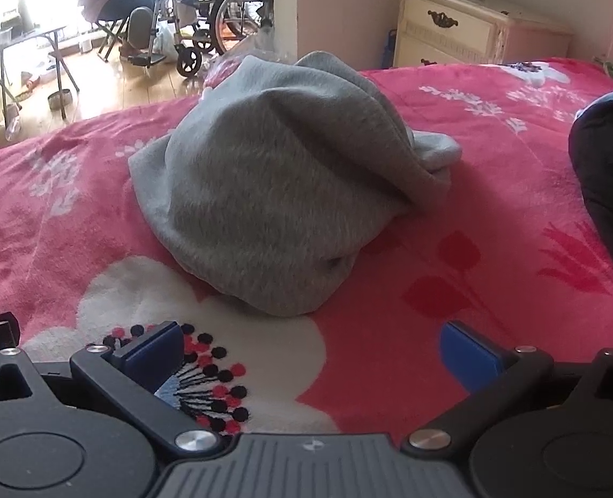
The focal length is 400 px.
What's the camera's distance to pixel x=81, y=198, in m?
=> 0.372 m
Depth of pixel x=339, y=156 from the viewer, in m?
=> 0.277 m
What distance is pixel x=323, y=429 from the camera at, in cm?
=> 23.0 cm
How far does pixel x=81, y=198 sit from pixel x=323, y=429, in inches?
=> 13.0 in
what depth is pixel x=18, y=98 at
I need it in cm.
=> 181.7 cm
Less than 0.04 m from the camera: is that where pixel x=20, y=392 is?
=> no
